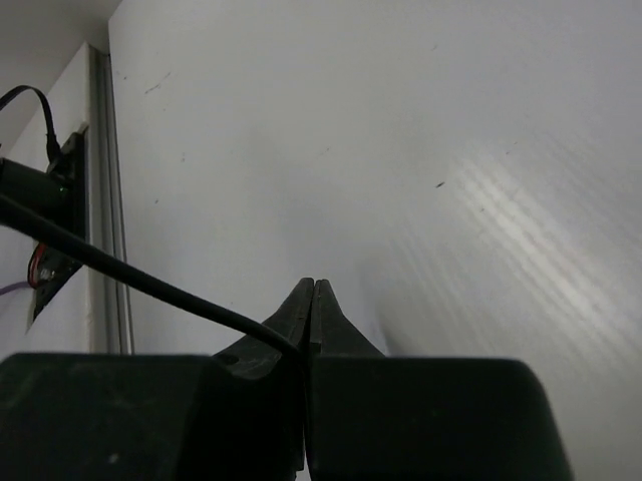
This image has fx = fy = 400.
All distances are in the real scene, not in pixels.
**Measure the straight-line distance from the spot at pixel (234,85) to the spot at pixel (444,315).**
Close to 22.9 cm.

**Need to know if the spot at pixel (444,315) is further from the camera than the spot at pixel (194,144).**
No

**What distance separates the spot at pixel (257,233) from the spot at pixel (485,61)?**
It's about 14.2 cm.

